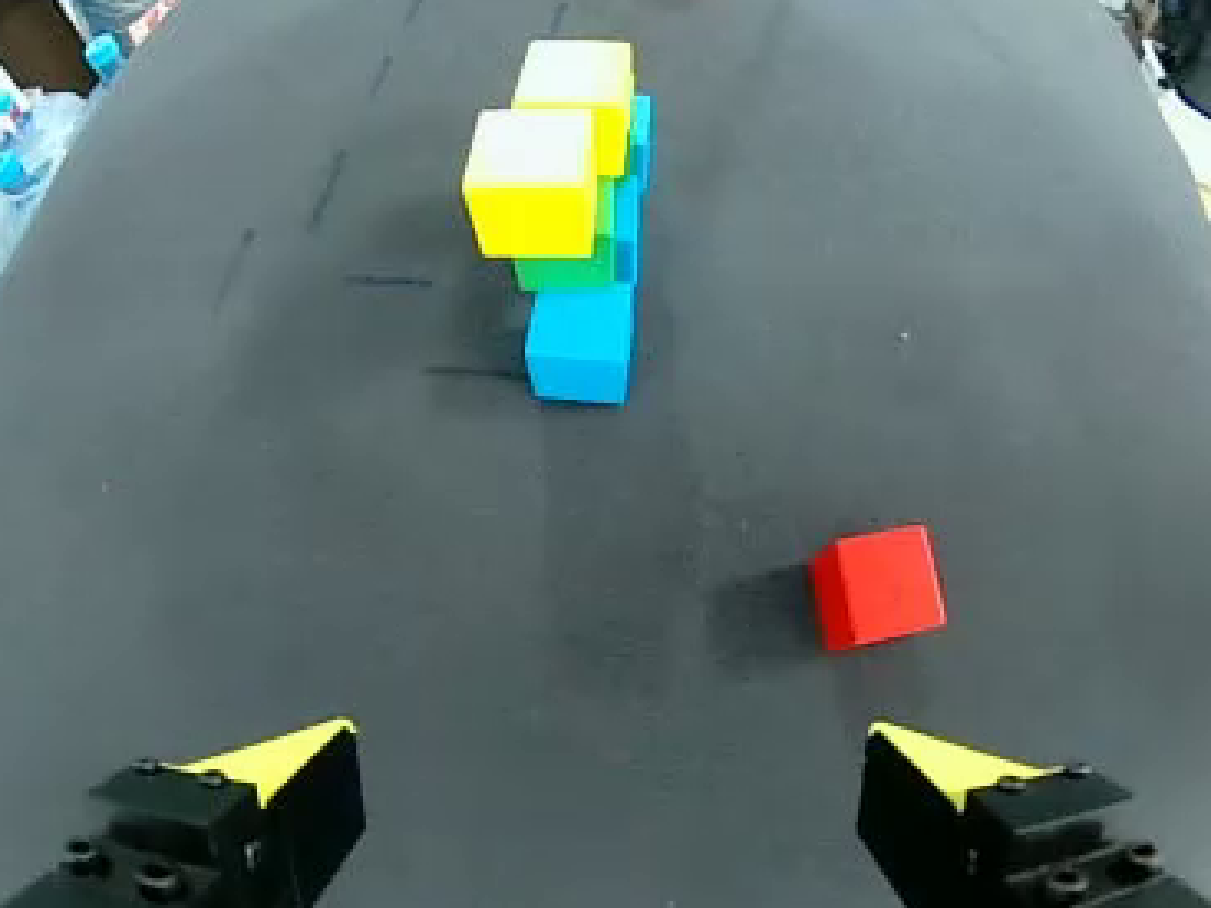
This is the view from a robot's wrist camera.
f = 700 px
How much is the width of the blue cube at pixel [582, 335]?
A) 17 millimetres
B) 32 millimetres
B)

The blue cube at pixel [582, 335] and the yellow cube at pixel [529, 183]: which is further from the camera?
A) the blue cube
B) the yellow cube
A)

